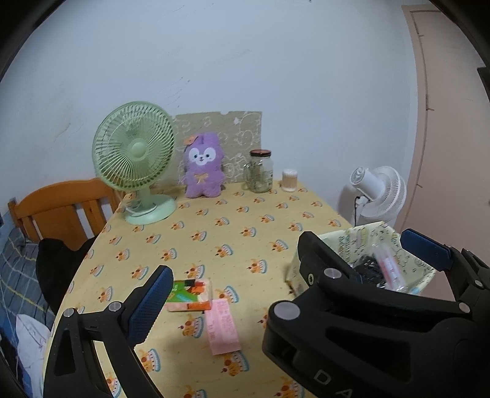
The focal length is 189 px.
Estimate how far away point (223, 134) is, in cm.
64.6
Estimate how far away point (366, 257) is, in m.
0.29
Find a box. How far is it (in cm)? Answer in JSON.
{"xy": [362, 242], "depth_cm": 29.2}
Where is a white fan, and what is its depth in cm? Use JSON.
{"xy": [380, 193], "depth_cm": 68.5}
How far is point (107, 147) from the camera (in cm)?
31.1
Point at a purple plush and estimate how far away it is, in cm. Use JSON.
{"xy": [204, 165], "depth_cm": 58.3}
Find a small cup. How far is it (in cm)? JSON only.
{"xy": [289, 181], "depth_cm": 65.2}
